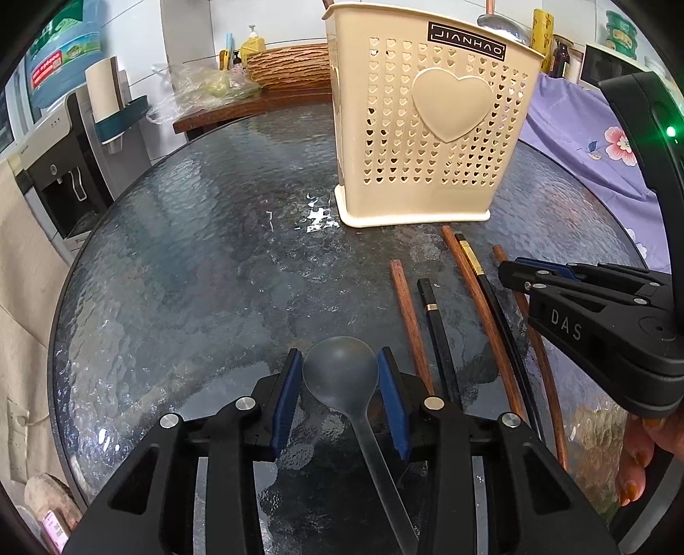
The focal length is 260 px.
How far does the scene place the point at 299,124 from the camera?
1.199 ft

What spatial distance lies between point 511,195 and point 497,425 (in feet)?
0.89

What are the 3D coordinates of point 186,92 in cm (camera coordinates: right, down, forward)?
(-44.4, -55.5, 49.2)

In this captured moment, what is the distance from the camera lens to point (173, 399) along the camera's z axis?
11.5 centimetres

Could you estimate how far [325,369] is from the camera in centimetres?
12.5

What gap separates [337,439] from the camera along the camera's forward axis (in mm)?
107

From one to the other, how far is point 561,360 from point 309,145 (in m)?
0.35

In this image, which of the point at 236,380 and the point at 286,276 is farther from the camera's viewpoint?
the point at 286,276

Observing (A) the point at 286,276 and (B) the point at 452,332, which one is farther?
(A) the point at 286,276

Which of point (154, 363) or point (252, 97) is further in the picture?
point (252, 97)

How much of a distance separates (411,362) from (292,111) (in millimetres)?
499

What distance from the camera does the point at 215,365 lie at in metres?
0.13

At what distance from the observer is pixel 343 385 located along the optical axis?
120 millimetres

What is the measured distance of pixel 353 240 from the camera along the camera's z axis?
0.19 m

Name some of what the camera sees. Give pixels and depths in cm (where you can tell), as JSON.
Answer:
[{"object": "translucent grey spoon", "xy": [341, 372], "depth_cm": 12.4}, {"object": "round glass table", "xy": [193, 256]}, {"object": "wicker basket", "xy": [291, 64], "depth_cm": 48.5}, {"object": "water dispenser", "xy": [64, 171]}]

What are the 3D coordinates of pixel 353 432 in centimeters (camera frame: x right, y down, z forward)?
(0.5, 6.8, 10.9)

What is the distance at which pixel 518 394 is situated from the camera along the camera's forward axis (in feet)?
0.36

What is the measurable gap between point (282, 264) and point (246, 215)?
71 millimetres
